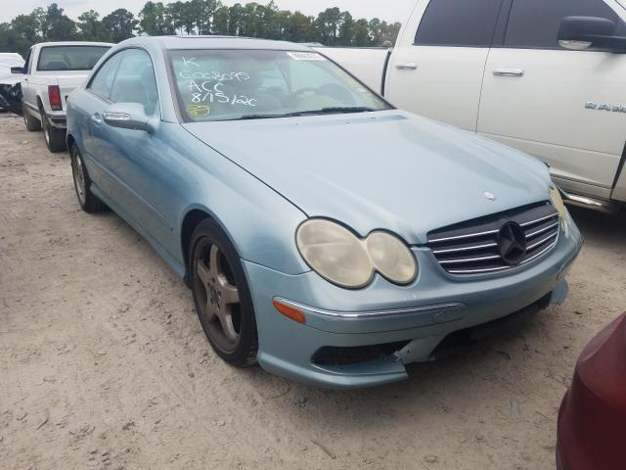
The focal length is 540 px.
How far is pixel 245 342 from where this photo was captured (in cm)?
229

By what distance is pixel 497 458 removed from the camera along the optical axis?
6.57ft

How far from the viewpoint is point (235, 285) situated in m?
2.39

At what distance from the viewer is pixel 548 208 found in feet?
8.26

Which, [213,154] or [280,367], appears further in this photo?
[213,154]

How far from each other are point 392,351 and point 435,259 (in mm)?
390

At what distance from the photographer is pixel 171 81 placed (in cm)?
303

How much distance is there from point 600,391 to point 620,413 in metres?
0.08

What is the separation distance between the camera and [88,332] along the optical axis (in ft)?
9.36

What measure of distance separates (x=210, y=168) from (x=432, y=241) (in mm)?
1064

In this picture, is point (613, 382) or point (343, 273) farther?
point (343, 273)

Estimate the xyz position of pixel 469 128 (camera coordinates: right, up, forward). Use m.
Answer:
(1.31, 0.89, 4.48)

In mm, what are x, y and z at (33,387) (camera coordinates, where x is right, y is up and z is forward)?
(-1262, -687, 2418)

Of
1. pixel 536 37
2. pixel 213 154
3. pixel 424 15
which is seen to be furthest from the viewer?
pixel 424 15

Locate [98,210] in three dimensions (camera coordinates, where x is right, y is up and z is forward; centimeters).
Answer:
(-189, 22, 471)

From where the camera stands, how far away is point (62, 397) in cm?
235

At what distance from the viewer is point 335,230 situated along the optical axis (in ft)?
6.56

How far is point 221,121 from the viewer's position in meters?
2.87

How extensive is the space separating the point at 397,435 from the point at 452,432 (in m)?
0.22

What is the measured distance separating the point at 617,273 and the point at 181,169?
2.84 metres

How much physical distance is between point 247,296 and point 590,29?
9.71ft

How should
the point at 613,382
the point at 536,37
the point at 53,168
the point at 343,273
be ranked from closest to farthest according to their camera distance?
1. the point at 613,382
2. the point at 343,273
3. the point at 536,37
4. the point at 53,168
